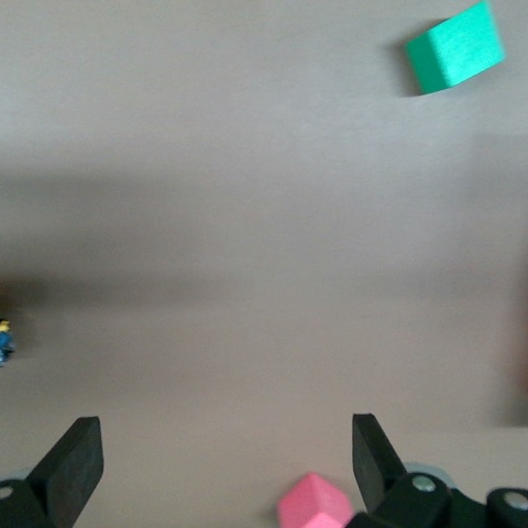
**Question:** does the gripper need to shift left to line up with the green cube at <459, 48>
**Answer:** No

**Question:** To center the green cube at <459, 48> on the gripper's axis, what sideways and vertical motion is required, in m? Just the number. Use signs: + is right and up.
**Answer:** [0.175, 0.211]

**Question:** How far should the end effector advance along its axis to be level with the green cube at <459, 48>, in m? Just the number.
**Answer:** 0.197

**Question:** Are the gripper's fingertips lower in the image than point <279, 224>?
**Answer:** Yes

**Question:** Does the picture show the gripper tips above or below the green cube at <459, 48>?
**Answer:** Below

